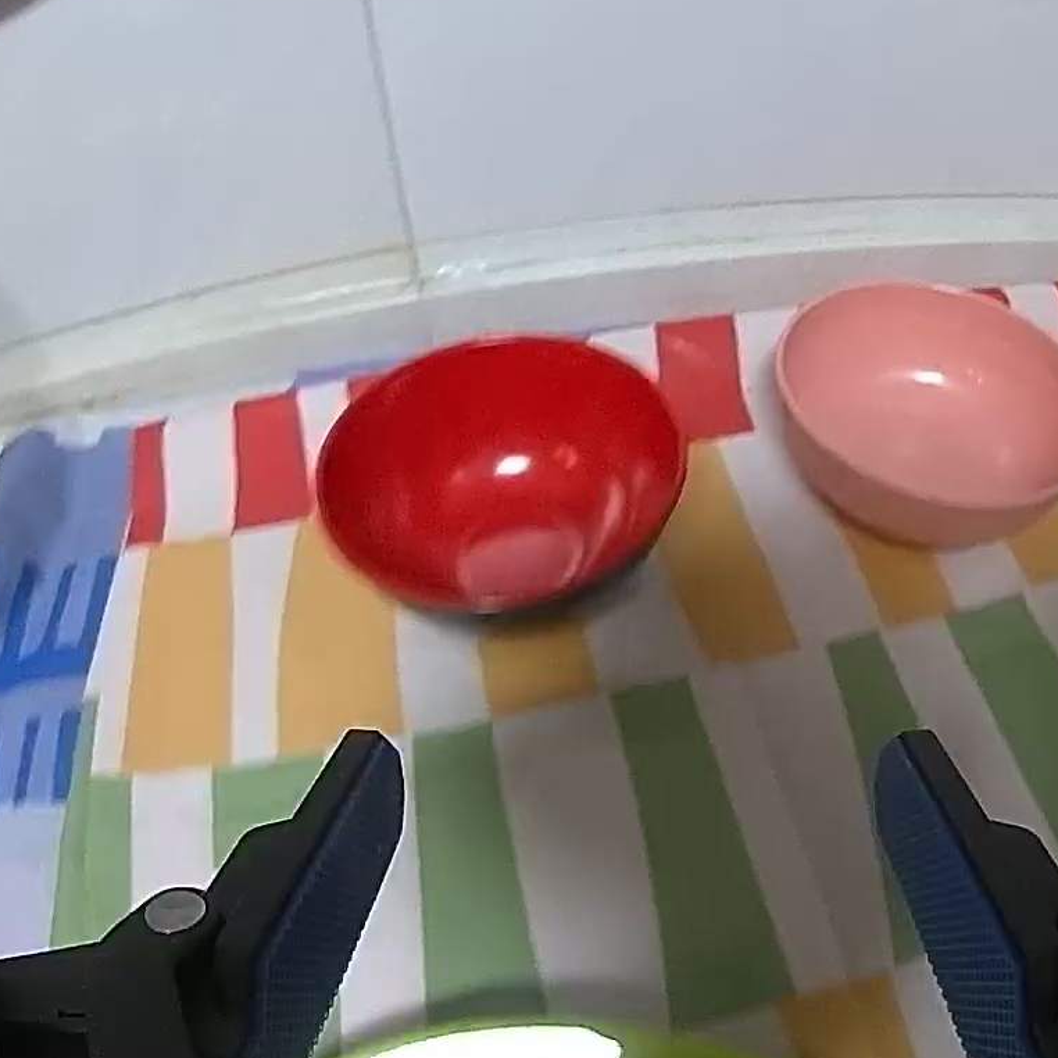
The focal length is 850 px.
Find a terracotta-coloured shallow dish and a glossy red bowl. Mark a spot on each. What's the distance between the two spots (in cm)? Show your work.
Terracotta-coloured shallow dish: pixel (937, 415), depth ≈ 34.8 cm
Glossy red bowl: pixel (497, 472), depth ≈ 31.2 cm
Offset in the image plane ≈ 18.2 cm
Depth offset = 34.8 − 31.2 = 3.6 cm
Straight-line distance = √(offset in the image plane² + depth offset²) = √(18.2² + 3.6²) = 18.6 cm
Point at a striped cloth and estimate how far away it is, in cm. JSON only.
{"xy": [636, 829], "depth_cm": 24.9}
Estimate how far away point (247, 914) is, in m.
0.071
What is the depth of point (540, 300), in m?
0.377
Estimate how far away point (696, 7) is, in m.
0.299
